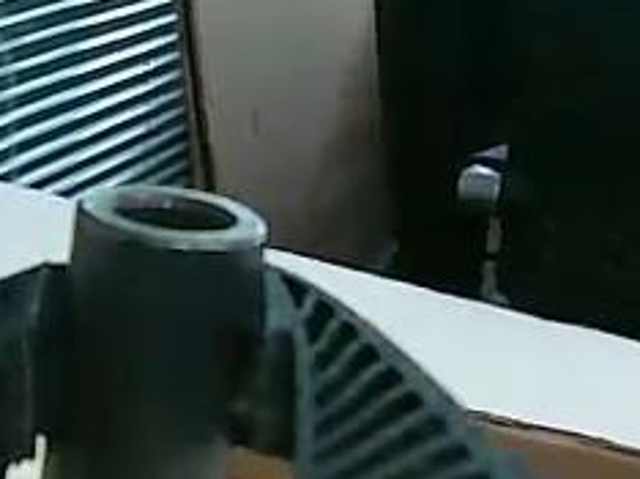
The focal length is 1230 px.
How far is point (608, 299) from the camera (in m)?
0.80
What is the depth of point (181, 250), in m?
0.12
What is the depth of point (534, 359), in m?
0.44
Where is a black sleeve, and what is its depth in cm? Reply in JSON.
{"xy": [154, 400], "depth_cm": 11.8}
